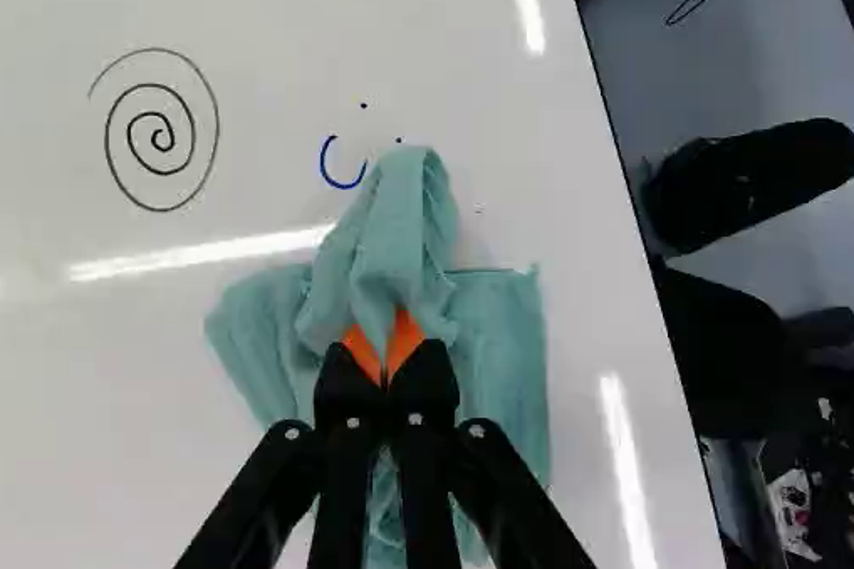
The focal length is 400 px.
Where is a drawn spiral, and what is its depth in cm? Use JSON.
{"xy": [161, 121], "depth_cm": 24.3}
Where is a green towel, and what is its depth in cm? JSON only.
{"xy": [274, 323], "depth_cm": 20.7}
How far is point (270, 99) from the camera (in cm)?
24.5
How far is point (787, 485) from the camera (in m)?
0.838
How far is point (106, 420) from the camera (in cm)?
22.2
